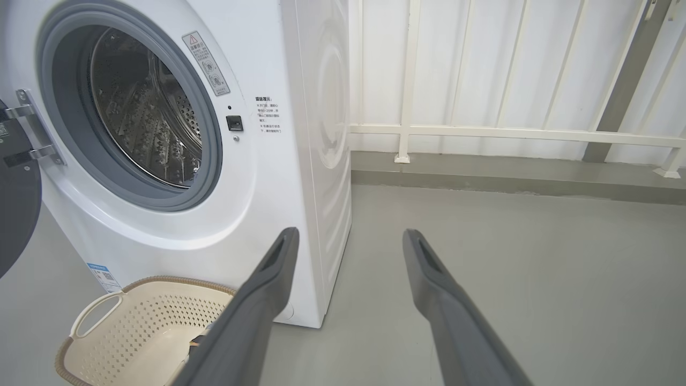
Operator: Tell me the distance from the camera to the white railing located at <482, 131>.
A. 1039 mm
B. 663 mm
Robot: A
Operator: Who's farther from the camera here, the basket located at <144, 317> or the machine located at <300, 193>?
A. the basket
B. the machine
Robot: A
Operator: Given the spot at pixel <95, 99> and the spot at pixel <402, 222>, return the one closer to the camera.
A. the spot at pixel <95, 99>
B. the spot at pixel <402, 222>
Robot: A
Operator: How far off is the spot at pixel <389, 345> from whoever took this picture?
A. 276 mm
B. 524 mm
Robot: B
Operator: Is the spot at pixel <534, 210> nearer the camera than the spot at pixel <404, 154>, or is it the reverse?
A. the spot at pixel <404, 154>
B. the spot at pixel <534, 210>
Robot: B
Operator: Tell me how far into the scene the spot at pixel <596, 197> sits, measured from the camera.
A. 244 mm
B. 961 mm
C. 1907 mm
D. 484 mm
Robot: B
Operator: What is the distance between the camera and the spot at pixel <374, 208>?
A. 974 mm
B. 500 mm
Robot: A
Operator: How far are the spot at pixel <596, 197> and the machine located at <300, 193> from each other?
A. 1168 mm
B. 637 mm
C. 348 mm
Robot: A
